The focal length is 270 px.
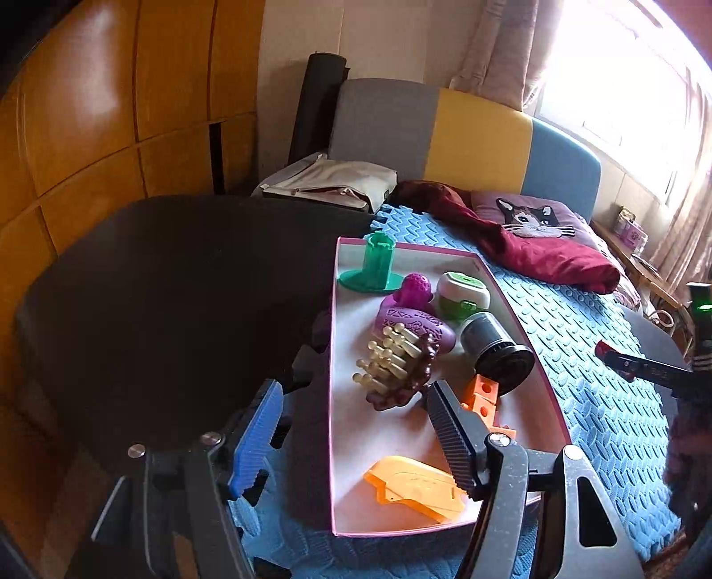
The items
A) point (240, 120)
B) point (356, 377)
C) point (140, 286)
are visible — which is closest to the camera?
point (356, 377)

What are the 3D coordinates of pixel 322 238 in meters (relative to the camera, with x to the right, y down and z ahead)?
(-0.047, -0.110, 0.407)

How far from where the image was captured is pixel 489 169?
32.27 inches

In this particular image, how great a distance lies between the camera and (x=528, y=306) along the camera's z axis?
12.72 inches

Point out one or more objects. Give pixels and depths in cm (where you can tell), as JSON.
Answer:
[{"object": "white-and-green round case", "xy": [461, 294], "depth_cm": 24.2}, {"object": "purple textured toy", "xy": [410, 312], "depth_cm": 24.0}, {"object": "dark cylindrical can", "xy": [494, 352], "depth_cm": 19.5}, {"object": "green plastic stand", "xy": [374, 267], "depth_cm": 27.9}, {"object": "pink-rimmed shallow white tray", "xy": [333, 379]}]

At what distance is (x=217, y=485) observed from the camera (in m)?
0.06

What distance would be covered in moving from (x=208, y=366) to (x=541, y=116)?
4.977ft

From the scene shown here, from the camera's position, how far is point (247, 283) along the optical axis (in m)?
0.31

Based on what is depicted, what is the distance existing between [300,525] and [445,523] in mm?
95

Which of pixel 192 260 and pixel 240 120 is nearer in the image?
pixel 192 260

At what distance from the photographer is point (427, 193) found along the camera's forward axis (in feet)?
2.13

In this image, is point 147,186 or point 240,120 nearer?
point 147,186

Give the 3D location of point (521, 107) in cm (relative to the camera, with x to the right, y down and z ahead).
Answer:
(66.9, -80.8, 69.9)

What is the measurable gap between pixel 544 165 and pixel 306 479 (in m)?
1.17

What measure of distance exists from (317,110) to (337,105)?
0.11m

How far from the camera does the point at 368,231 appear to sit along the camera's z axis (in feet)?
1.43

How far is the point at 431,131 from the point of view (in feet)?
2.66

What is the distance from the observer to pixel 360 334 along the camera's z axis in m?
0.26
